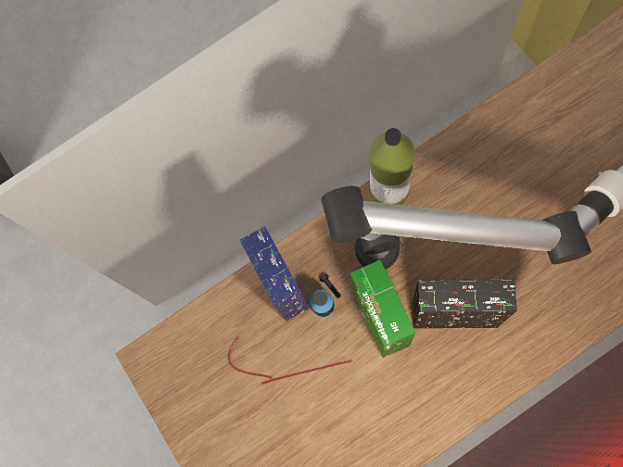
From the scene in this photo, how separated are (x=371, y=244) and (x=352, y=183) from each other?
4.044ft

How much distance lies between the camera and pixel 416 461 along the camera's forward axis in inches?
56.51

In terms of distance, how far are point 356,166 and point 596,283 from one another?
1.20 metres

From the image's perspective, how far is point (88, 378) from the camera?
246.3cm

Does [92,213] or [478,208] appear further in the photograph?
[92,213]

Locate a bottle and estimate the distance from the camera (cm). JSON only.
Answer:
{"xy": [390, 167], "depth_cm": 136.0}

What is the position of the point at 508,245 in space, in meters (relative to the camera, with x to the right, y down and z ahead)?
(0.368, 0.022, 1.315)

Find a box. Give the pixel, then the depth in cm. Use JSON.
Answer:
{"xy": [382, 309], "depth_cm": 132.1}

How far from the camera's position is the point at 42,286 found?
8.449ft

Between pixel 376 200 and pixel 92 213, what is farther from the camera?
pixel 92 213

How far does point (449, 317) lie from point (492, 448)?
0.77m

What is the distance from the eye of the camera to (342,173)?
8.338 ft

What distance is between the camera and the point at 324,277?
5.055ft

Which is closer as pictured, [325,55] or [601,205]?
[601,205]

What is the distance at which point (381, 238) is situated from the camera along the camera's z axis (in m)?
1.36

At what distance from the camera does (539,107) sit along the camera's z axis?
1.63m

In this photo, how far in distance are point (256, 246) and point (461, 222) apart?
1.300 feet

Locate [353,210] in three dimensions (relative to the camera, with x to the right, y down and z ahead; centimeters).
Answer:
(7.5, -4.0, 123.3)

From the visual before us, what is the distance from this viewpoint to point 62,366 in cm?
248.3
